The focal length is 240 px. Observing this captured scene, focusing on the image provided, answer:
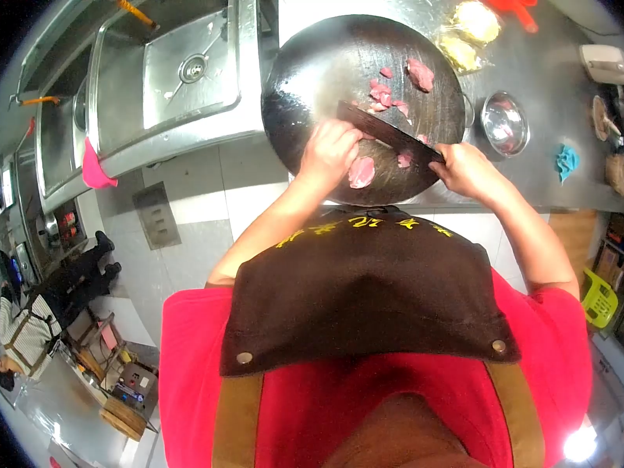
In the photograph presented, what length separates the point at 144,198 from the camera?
4.252ft

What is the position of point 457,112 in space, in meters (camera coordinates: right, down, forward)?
(0.270, -0.235, 0.350)

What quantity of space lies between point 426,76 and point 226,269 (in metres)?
0.443

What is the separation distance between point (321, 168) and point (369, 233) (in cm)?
15.6

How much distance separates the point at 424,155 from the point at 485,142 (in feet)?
0.666

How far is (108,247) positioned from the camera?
1374mm

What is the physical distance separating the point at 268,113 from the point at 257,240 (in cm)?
22.3

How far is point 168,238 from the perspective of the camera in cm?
138.8

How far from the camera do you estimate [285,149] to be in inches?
15.51

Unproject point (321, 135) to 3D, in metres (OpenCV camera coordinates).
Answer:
(0.013, -0.149, 0.341)

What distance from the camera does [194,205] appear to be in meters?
1.296

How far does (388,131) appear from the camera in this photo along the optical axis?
370 mm

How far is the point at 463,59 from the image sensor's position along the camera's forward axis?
31.7cm

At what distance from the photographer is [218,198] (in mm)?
1295

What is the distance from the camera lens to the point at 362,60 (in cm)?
32.6

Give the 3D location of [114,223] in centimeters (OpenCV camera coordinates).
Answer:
(-148.4, -9.7, 133.1)

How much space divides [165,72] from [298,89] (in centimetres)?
62.2
